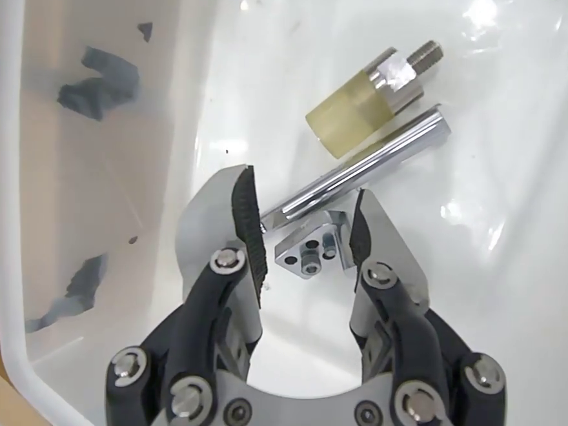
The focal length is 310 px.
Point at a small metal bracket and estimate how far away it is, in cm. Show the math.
Pixel: (309, 252)
Edges: (306, 219), (320, 272)
Size in the image = sqrt((320 - 306)^2 + (272 - 219)^2) = 55 px
Physical size: about 2.7 cm
Distance = focal length * physical size / size in the image = 310 * 2.7 / 55 = 15.2 cm
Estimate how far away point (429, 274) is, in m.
0.150
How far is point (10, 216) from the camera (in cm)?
12.6
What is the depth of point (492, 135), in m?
0.131
